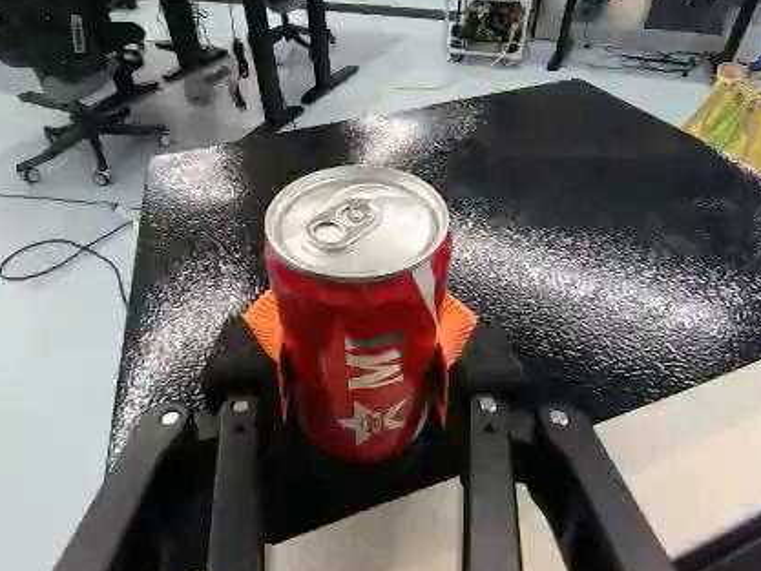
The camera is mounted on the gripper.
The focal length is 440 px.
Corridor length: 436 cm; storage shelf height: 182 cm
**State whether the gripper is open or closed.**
The gripper is partly open, with its fingers closed around an object.

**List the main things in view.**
Drink can, gripper, black tabletop, office chair, cables

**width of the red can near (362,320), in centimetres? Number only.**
4.7

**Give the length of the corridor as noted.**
The corridor is 436 cm long.

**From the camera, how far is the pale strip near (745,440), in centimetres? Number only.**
18.1

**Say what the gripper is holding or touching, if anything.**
The gripper is holding a red drink can.

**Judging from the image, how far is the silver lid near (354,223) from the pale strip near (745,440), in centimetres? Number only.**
19.6

